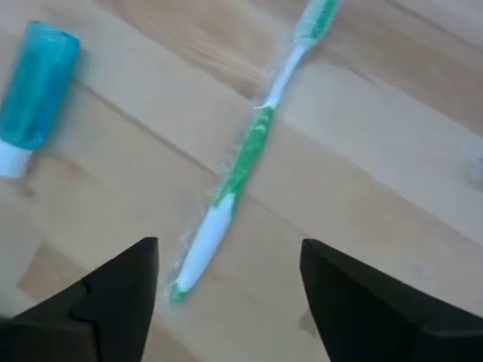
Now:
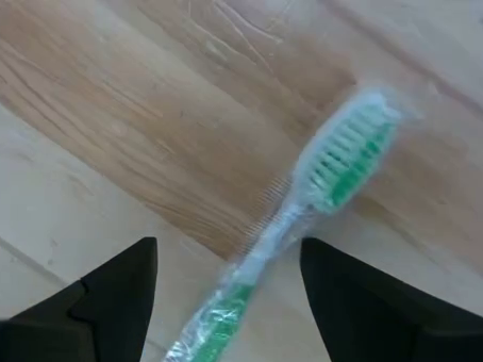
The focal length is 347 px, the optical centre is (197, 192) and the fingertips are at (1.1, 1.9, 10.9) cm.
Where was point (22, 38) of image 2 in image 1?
out of view
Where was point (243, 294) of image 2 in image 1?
[268, 113]
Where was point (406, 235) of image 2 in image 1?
[359, 73]
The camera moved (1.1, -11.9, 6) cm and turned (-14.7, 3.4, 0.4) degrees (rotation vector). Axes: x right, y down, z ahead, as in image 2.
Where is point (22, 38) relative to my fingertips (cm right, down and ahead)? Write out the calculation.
Same point in image 1: out of view, so can't triangulate
Depth ≈ 10.2 cm
Right of the camera = (x - centre x) × depth / focal length = (22 - 197) × 10.2 / 347 = -5.1 cm
Down from the camera = (y - centre y) × depth / focal length = (38 - 192) × 10.2 / 347 = -4.5 cm
From the fingertips = (right, down, depth) - fingertips = (-5.1, -4.5, 10.2) - (1.1, 1.9, 10.9) = (-6.2, -6.4, -0.7) cm
If I closed now, would that point be between the fingertips? no
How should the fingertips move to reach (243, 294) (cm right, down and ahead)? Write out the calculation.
Same point in image 1: (268, 113)
Lens distortion: small
Corrected for the turn = (268, 113) rotated by (14.7, -3.4, -0.4) degrees = (252, 12)
Disparity in y = 12 - 294 = -282 px
Pixels from centre = 12 - 192 = -180 px
Depth = (focal length × move down - pixels from centre × move ahead) / disparity = (347 × (-11.9) - (-180) × 6) / (-282) = (-4129.3 - (-1080)) / (-282) = -3049.3 / (-282) = 10.8 cm
Right of the camera = (x - centre x) × depth / focal length = (243 - 197) × 10.8 / 347 = 1.4 cm
Down from the camera = (y - centre y) × depth / focal length = (294 - 192) × 10.8 / 347 = 3.2 cm
From the fingertips = (right, down, depth) - fingertips = (1.4, 3.2, 10.8) - (1.1, 1.9, 10.9) = (0.3, 1.3, -0.1) cm
If I closed now, would that point be between the fingertips? maybe
